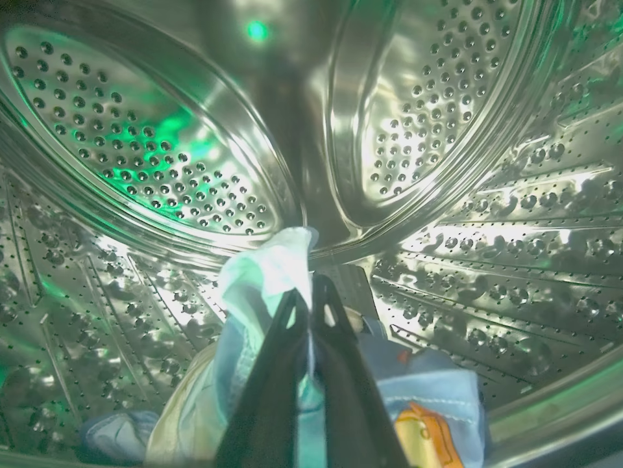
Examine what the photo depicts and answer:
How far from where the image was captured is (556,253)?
0.241 m

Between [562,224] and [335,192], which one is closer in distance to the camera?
[562,224]

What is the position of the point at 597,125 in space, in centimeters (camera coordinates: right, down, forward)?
(22.1, -8.4, 23.5)

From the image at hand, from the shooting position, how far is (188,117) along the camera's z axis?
320mm

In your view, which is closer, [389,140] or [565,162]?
[565,162]

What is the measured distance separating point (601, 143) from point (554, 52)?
9.5cm

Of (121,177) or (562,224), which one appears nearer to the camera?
(562,224)

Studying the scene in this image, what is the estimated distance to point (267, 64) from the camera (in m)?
0.299

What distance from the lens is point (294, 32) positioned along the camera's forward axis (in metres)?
0.285

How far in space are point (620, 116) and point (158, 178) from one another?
403 mm

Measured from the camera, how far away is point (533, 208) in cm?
26.9

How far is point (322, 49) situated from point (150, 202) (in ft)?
0.757

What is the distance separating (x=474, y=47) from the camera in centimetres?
29.5

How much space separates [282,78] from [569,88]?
0.249 metres

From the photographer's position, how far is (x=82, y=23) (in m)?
0.267

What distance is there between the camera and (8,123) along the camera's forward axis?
0.276 m

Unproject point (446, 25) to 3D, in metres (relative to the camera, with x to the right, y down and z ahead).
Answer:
(0.121, -0.188, 0.285)
